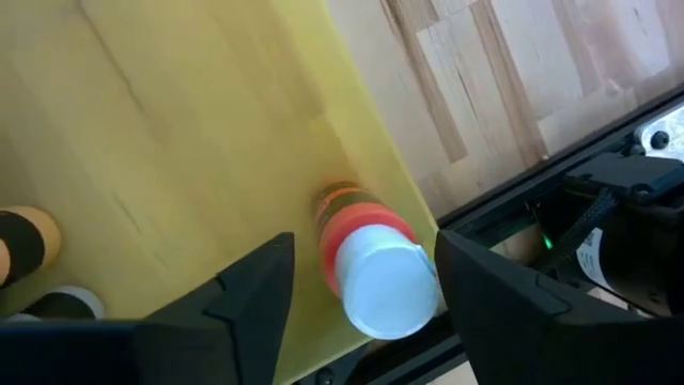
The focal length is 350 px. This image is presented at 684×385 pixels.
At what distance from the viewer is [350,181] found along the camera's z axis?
186mm

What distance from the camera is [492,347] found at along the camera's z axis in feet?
0.255

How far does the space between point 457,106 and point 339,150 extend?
0.068 metres

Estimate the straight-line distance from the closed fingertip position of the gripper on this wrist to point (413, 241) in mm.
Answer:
13

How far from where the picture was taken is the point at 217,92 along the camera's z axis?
171 mm

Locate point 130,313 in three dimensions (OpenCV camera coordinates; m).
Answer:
(-0.112, 0.067, 0.185)

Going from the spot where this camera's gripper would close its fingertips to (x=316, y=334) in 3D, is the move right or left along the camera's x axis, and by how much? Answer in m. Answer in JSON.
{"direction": "left", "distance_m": 0.020}

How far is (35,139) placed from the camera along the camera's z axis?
0.542 ft

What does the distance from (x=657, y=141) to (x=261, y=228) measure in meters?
0.211

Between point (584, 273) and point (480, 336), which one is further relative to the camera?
point (584, 273)

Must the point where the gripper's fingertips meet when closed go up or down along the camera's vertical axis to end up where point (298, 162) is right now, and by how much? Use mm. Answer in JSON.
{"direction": "up", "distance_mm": 33}

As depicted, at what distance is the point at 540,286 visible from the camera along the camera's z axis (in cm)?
7.1

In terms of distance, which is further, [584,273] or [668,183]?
[584,273]

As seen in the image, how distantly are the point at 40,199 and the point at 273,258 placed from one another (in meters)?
0.158

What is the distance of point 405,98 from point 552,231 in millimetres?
102

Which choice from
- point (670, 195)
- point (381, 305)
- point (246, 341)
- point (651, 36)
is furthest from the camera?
point (651, 36)

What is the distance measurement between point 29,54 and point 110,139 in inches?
1.95

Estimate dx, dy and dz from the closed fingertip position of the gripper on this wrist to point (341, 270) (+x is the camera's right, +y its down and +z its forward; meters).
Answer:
(-0.010, 0.004, -0.011)

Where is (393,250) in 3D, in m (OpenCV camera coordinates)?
(0.014, 0.016, 0.092)

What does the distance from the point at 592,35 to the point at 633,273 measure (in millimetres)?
130

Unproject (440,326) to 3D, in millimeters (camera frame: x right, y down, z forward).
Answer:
(57, 78, 197)

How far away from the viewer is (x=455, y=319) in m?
0.095

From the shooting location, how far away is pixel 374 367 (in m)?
0.197

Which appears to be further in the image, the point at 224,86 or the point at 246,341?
the point at 224,86

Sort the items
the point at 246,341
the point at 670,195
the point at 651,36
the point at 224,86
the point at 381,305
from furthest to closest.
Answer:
the point at 651,36, the point at 224,86, the point at 670,195, the point at 381,305, the point at 246,341

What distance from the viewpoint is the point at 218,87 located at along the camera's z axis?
17.1cm

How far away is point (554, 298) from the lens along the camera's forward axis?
6.5cm
